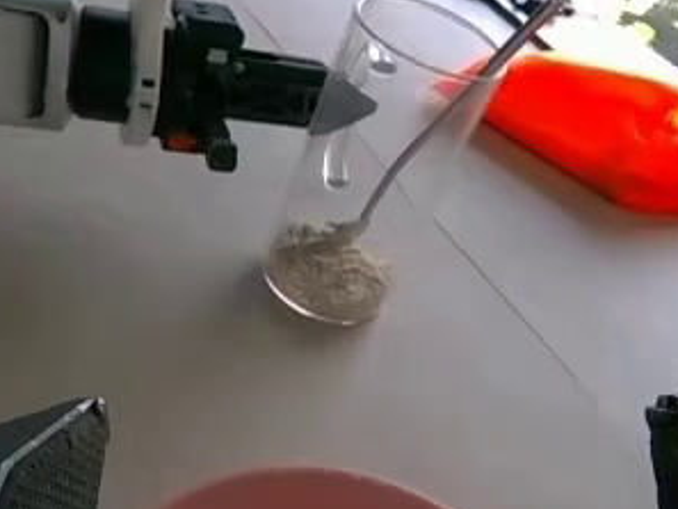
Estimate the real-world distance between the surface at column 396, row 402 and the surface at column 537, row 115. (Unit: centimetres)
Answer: about 30.4 centimetres
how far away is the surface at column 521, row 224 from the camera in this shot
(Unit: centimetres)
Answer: about 55.0 centimetres
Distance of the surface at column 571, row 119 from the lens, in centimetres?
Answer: about 61.6 centimetres
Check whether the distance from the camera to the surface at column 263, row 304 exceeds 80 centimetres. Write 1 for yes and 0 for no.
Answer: 0
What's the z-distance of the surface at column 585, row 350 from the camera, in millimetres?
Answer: about 457 millimetres
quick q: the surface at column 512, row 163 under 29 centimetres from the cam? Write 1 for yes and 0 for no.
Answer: 0
